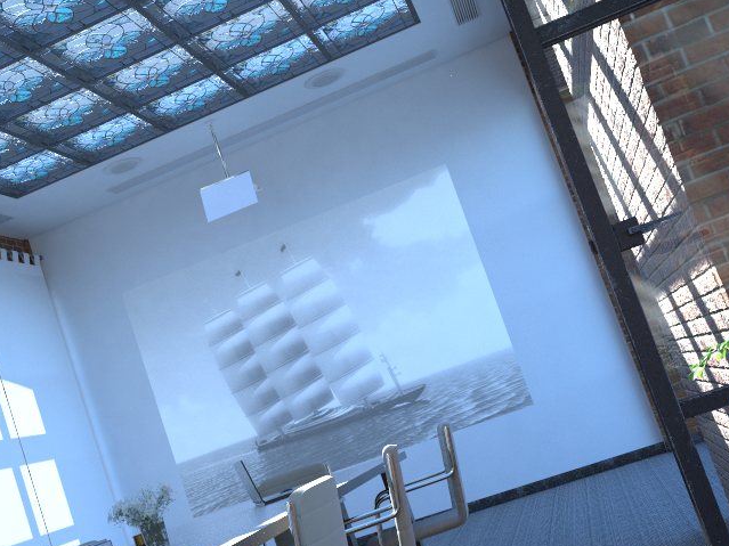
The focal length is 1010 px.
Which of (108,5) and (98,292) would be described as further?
(98,292)

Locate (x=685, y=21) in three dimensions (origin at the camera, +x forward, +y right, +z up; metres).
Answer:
(2.15, 0.66, 0.52)

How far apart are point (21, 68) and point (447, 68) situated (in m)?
4.25

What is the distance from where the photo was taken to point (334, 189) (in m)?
9.71

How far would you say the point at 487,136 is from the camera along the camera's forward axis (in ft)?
31.0

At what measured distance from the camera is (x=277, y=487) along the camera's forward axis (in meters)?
7.13

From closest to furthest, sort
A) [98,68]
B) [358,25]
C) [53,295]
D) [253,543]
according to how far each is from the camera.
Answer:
1. [253,543]
2. [98,68]
3. [358,25]
4. [53,295]

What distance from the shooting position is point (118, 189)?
973cm

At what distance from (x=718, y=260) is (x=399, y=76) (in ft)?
25.1

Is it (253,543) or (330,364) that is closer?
(253,543)

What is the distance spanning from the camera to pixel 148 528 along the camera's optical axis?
15.2 ft

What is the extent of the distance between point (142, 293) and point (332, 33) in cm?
349

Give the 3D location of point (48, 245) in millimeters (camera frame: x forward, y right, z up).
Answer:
(10260, -3251, 284)

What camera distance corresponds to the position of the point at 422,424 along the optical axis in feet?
30.7

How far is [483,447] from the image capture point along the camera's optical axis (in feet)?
30.3

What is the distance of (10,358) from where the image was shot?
29.4 feet

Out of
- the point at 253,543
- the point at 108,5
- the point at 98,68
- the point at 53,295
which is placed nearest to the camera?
the point at 253,543

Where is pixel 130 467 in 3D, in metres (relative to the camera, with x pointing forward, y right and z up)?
(9.89, -2.33, -1.95)

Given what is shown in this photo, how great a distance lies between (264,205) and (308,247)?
0.61 meters

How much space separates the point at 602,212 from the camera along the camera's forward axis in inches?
83.3

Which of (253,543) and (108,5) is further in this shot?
(108,5)

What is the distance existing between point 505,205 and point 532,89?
106 centimetres

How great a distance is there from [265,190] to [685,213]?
7.92m
